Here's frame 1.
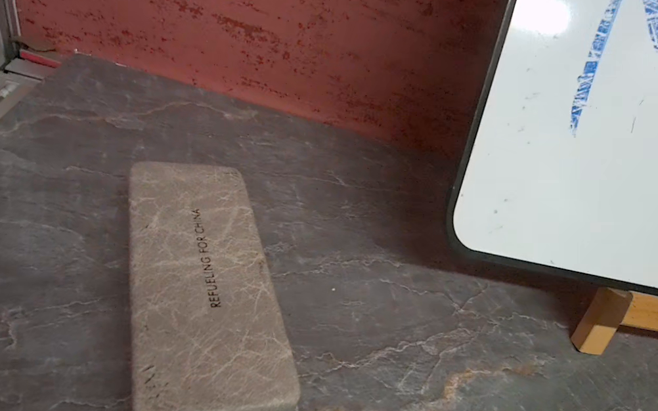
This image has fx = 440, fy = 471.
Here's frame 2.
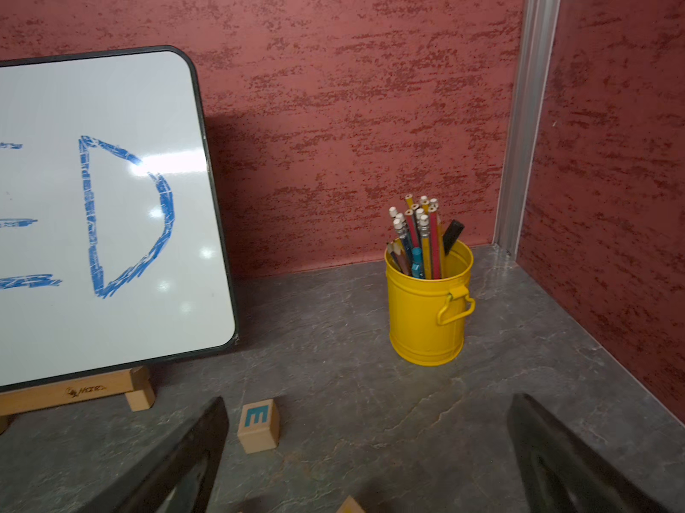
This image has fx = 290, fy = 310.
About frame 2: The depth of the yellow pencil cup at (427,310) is 28.7 centimeters.
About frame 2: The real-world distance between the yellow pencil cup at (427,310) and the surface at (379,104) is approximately 30.5 centimeters.
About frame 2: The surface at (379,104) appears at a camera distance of 43.0 centimeters.
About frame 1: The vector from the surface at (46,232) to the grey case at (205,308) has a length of 11.8 centimeters.
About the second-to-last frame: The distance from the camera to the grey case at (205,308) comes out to 19.6 centimeters.
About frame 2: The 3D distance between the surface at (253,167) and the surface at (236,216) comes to 8.3 centimeters.
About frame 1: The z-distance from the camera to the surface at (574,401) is 25.8 centimeters.
